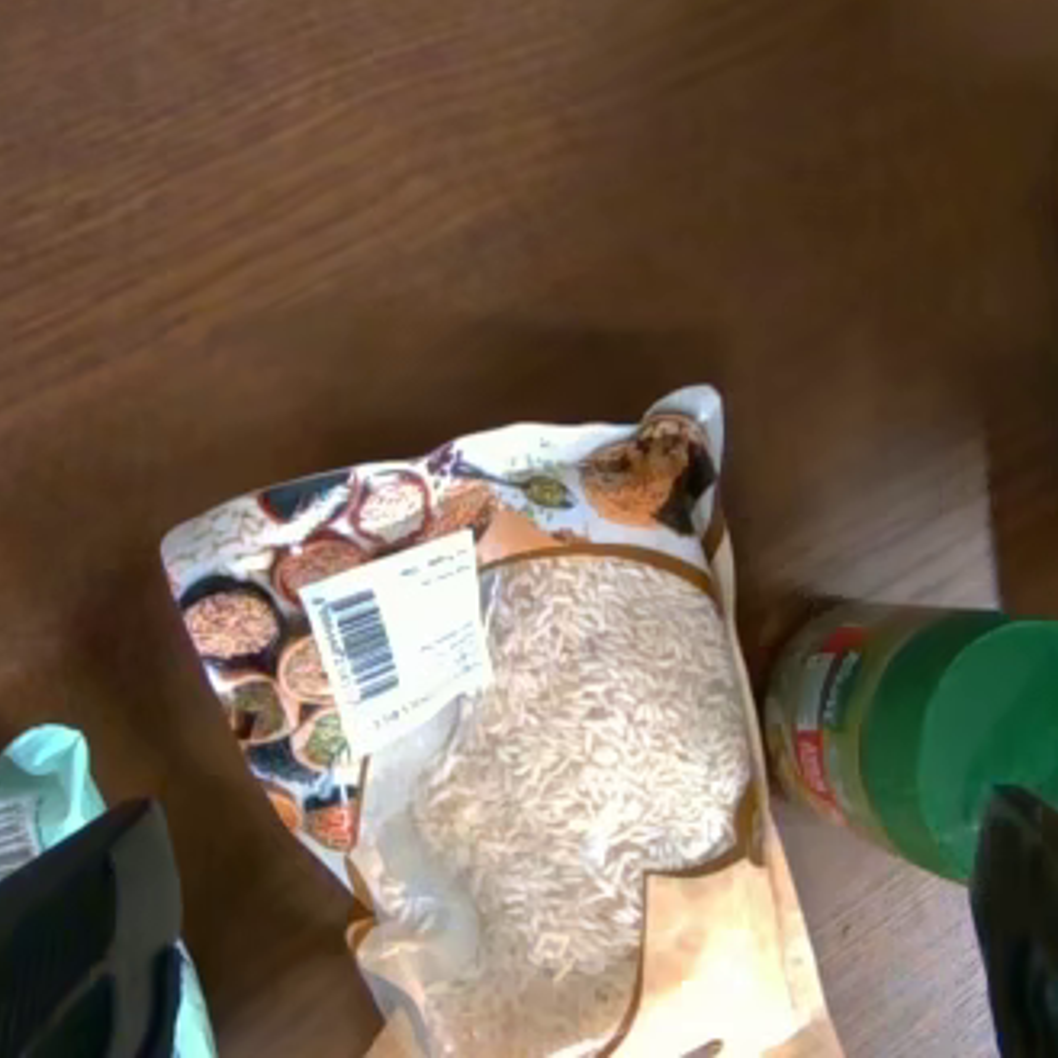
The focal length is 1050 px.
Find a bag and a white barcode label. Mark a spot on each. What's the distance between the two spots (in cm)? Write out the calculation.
Bag: pixel (455, 606), depth ~ 25.8 cm
White barcode label: pixel (390, 609), depth ~ 24.3 cm
Offset in the image plane ~ 1.3 cm
Depth offset = 25.8 - 24.3 = 1.5 cm
Distance = sqrt(offset in the image plane**2 + depth offset**2) = sqrt(1.3**2 + 1.5**2) = 2.0 cm
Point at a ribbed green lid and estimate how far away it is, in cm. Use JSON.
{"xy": [1011, 699], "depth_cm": 23.9}
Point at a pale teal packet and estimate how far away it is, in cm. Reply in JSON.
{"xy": [17, 799], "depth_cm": 22.9}
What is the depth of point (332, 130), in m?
0.293
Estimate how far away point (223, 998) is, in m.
0.267
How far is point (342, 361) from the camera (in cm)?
28.8
